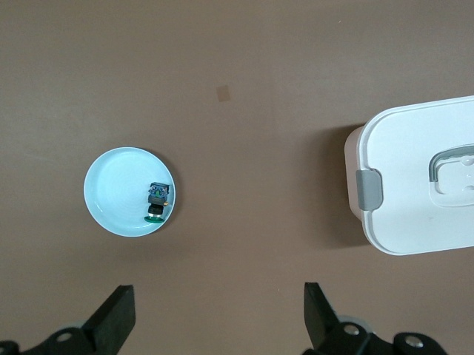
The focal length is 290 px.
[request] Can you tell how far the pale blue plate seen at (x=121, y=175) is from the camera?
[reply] Maybe 590mm.
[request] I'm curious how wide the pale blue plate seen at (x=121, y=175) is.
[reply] Somewhere near 185mm.
